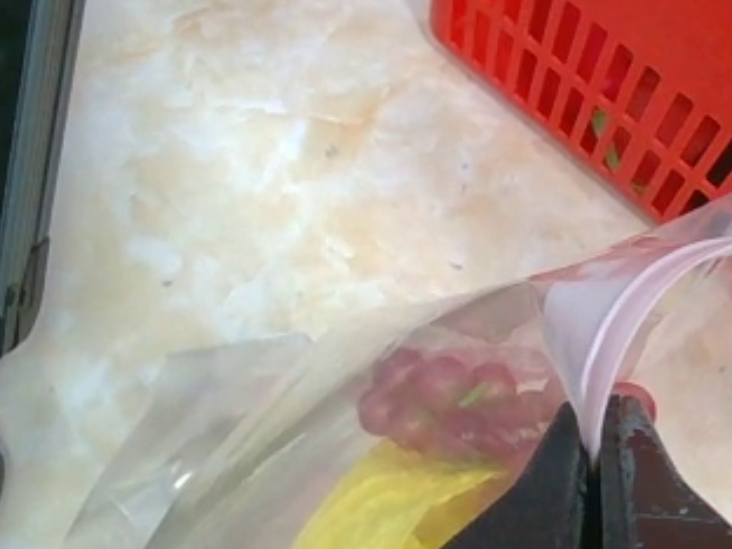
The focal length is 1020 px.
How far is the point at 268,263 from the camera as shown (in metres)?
0.485

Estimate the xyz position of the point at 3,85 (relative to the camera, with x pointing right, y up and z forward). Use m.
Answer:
(-0.120, 0.065, 0.386)

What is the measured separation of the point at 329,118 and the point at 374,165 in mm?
33

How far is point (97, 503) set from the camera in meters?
0.434

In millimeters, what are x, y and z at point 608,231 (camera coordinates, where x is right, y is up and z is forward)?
(124, 22, 508)

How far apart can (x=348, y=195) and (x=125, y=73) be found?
120mm

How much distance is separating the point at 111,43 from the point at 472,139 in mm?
178

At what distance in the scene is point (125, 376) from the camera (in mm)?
458

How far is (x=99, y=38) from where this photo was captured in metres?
0.528

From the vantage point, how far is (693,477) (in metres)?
0.458

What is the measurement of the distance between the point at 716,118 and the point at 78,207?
283mm

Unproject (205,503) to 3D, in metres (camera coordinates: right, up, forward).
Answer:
(-0.061, -0.092, 0.431)

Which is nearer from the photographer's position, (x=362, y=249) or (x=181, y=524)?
(x=181, y=524)

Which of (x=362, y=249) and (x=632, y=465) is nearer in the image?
(x=632, y=465)

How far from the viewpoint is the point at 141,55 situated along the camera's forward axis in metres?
0.525

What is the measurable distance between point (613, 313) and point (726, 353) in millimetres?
370

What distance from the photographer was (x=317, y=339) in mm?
471

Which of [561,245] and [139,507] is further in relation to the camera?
[561,245]

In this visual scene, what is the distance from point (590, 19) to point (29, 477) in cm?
29.2

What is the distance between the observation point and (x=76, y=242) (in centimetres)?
48.1

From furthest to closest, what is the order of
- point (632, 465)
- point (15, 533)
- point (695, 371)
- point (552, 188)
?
point (552, 188) > point (695, 371) > point (15, 533) > point (632, 465)

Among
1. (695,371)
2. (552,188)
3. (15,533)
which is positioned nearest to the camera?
(15,533)

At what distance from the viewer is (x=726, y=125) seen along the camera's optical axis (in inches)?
15.84
